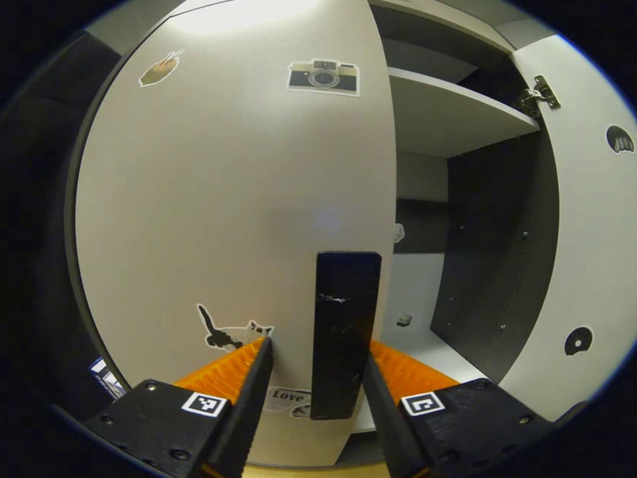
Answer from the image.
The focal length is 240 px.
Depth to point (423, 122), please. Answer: In camera coordinates, point (423, 122) has a depth of 26.7 cm.
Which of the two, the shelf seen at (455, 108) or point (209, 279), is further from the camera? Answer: Given the shelf seen at (455, 108) and point (209, 279), the farther one from the lens is the shelf seen at (455, 108).
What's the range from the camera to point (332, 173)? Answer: Looking through the camera, point (332, 173) is about 13.3 cm away.
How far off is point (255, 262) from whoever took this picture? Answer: The distance between the lens and point (255, 262) is 13.8 cm.
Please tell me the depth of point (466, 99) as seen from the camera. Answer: In camera coordinates, point (466, 99) has a depth of 17.7 cm.
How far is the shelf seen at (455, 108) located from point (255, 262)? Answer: The distance of the shelf seen at (455, 108) from point (255, 262) is about 28.8 cm.
